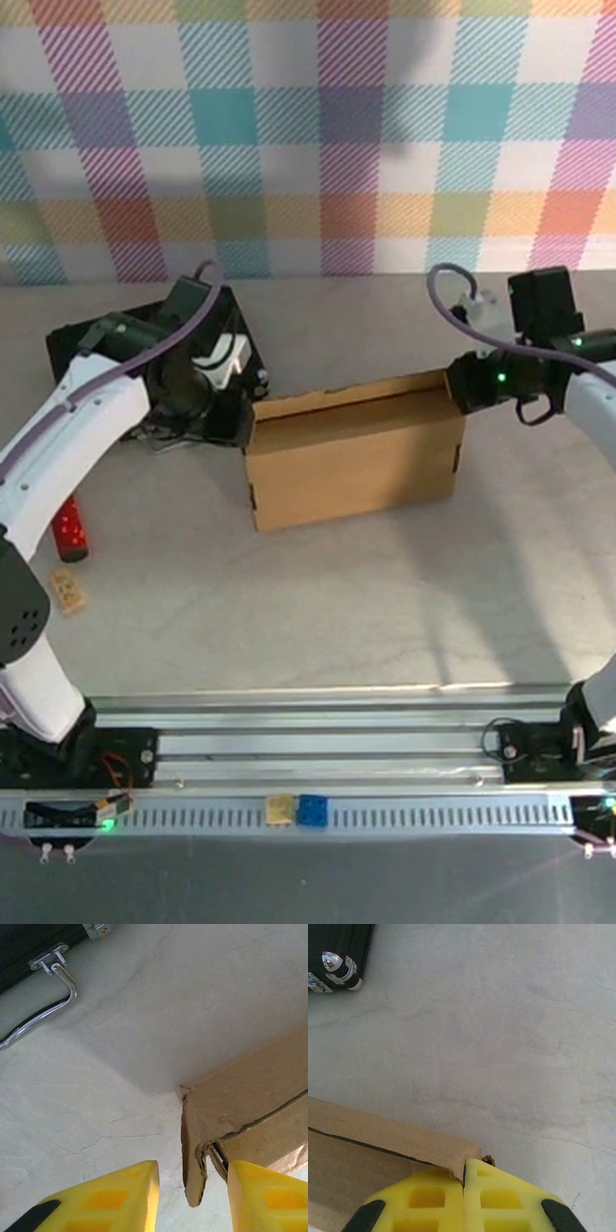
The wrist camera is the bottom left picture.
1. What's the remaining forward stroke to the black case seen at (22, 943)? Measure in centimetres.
13.3 centimetres
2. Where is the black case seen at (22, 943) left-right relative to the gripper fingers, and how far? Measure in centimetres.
Left 12.1 centimetres
